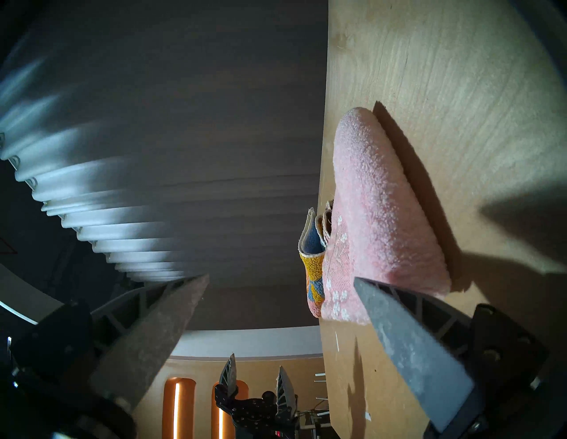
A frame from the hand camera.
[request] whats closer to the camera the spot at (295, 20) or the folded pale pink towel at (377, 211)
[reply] folded pale pink towel at (377, 211)
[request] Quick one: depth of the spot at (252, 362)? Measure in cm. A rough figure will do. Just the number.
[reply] 161
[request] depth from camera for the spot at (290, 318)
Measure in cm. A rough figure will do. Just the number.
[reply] 225
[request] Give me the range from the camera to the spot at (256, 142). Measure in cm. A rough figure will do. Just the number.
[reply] 106
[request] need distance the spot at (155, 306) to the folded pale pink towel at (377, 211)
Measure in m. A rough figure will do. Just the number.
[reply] 0.13
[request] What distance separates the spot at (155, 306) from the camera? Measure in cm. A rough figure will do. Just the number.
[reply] 7
